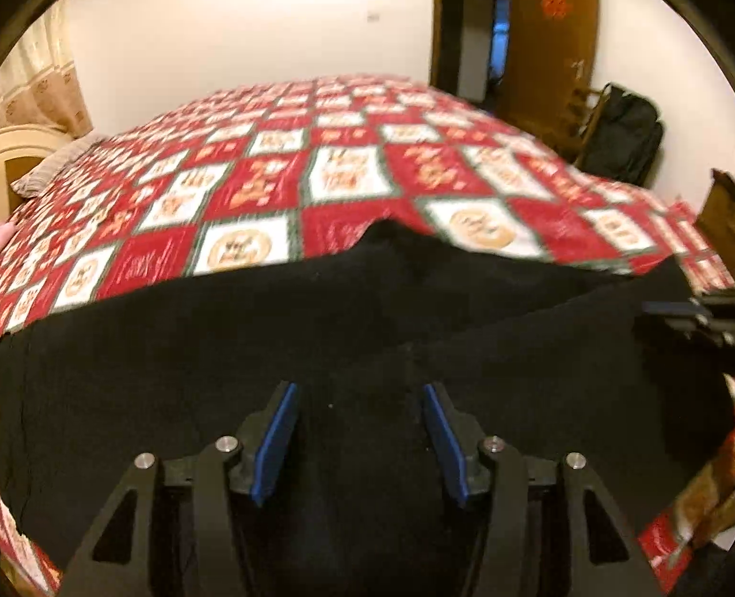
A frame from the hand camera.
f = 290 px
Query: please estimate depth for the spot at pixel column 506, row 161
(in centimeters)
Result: About 32.9cm
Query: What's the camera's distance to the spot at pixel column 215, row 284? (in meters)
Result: About 0.128m
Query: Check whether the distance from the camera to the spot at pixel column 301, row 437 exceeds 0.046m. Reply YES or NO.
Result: YES
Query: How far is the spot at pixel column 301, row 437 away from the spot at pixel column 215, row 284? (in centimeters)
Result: About 8.2cm
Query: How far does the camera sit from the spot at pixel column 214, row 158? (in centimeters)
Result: About 33.8cm
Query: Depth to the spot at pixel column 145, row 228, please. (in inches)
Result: About 9.2in
